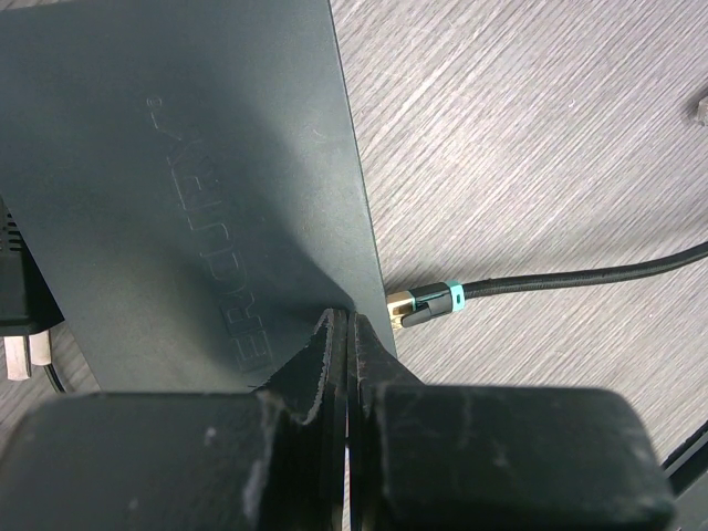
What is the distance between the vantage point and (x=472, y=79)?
6.42 inches

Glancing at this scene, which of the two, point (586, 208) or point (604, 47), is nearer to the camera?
point (604, 47)

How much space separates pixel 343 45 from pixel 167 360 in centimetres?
12.0

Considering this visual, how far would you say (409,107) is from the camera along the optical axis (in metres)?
0.160

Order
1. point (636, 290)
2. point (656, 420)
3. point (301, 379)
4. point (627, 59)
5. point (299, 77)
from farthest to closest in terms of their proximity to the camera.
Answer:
point (656, 420), point (636, 290), point (627, 59), point (299, 77), point (301, 379)

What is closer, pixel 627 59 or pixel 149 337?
pixel 149 337

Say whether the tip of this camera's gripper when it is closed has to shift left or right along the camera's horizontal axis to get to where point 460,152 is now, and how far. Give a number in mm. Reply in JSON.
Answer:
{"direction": "right", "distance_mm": 45}

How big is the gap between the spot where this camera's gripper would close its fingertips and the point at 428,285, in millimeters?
42

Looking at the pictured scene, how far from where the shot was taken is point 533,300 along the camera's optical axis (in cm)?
20.5

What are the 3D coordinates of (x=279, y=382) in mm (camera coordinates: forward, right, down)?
(85, -15, 22)

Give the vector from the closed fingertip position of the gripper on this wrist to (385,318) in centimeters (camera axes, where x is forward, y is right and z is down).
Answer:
(0.7, 1.4, 0.0)

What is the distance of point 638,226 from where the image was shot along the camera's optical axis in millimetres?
208

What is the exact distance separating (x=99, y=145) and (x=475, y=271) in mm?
147

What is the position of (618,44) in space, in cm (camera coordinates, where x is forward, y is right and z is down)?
(17.4, 10.7, -9.0)

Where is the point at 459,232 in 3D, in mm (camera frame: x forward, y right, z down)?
(183, 44, -15)

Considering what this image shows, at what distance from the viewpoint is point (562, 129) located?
18.0 centimetres

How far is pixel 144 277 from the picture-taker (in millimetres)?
129

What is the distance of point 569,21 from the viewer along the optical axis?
0.543 ft

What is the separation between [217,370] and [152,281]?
1.46 inches

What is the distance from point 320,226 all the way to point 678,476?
0.314 m

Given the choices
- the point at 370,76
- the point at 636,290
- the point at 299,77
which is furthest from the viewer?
the point at 636,290

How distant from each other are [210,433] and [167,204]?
0.106 m

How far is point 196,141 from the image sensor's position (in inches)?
4.73

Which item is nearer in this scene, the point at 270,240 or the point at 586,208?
the point at 270,240

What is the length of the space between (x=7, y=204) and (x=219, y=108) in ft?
0.202

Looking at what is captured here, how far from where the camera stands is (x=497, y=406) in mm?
33

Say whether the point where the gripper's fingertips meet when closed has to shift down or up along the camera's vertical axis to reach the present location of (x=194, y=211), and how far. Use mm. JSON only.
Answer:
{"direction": "up", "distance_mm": 35}
